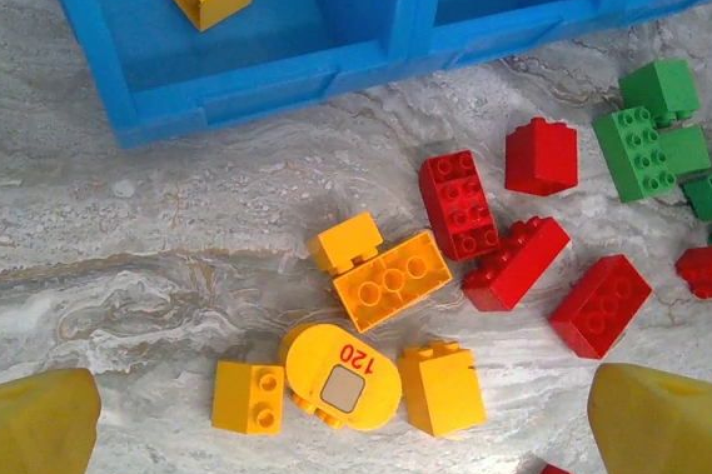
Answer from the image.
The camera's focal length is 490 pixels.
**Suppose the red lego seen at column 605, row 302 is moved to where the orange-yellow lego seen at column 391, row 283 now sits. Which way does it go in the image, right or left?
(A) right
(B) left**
(B)

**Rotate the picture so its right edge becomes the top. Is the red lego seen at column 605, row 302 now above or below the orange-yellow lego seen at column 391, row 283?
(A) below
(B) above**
(B)

